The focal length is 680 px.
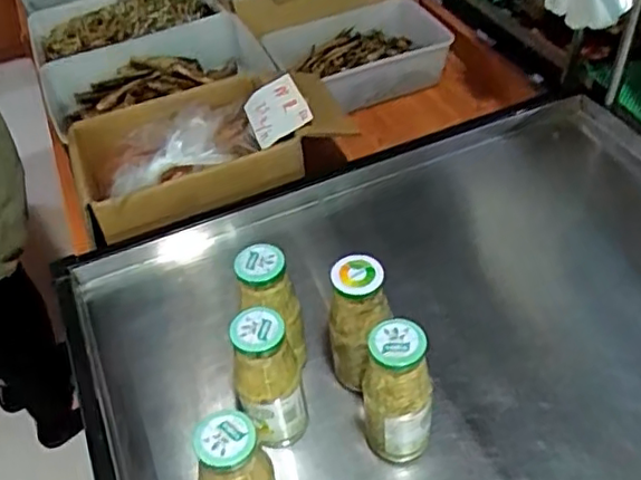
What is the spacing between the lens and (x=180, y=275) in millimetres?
898

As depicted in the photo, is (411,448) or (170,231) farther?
(170,231)

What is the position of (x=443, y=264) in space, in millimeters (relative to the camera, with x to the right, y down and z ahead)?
(157, 31, 865)

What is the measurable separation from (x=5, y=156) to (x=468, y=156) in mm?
753

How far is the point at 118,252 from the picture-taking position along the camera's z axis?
2.887 feet

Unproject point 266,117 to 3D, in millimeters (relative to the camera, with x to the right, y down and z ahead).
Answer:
(-80, -181, 1009)

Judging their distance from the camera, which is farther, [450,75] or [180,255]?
[450,75]

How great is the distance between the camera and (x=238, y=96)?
106.2cm

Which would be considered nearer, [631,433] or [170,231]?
[631,433]

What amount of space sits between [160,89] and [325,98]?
0.284 m

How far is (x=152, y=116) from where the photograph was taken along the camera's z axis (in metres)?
1.062

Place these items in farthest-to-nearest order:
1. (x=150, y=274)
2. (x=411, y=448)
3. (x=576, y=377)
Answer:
(x=150, y=274), (x=576, y=377), (x=411, y=448)

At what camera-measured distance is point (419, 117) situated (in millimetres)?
1260

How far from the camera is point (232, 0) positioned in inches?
48.15

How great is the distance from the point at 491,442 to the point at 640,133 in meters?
0.543

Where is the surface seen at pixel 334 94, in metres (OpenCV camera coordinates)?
(0.024, -0.253, 1.181)

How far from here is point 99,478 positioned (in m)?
0.668

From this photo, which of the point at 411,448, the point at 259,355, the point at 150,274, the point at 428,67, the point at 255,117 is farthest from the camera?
the point at 428,67

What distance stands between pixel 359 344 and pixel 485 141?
1.454 ft

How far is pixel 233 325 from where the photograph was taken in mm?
611

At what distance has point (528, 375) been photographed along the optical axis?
748mm

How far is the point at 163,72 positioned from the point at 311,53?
27.4 centimetres

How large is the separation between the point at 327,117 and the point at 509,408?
0.649 m
